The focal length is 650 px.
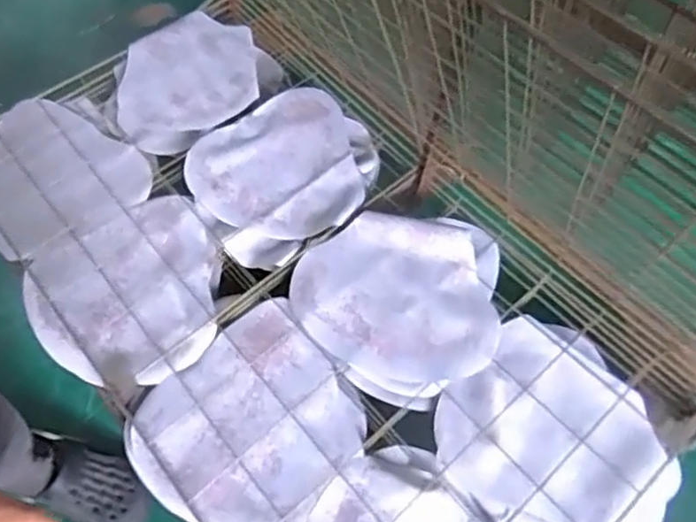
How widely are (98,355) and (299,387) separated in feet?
1.06

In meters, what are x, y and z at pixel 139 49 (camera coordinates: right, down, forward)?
(-0.439, -0.443, 1.290)

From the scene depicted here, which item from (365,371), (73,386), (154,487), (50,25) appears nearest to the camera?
(154,487)

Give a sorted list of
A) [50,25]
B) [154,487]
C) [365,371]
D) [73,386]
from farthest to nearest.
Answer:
[50,25] → [73,386] → [365,371] → [154,487]

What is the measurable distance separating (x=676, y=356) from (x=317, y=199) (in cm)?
62.1

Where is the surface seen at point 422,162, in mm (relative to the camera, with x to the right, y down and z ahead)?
(144, -196, 1278)

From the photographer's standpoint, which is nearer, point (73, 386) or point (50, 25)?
point (73, 386)

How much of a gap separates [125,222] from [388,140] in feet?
1.78

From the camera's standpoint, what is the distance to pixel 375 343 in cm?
105.9

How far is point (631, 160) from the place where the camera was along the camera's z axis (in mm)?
793

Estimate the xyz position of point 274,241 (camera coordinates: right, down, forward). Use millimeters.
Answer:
(-131, -38, 1145)

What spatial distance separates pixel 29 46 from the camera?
1732 millimetres

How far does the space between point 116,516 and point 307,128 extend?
749mm

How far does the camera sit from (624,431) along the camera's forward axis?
104.7 cm

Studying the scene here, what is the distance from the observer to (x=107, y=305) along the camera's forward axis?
107.4 cm

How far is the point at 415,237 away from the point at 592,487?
1.483 feet

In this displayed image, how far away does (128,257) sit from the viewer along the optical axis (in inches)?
44.13

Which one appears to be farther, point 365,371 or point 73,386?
point 73,386

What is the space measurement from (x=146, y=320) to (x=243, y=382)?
19.2cm

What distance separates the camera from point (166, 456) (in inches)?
38.32

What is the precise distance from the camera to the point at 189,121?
125.9 cm

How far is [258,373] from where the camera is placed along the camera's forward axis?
3.459ft

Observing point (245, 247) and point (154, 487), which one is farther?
point (245, 247)
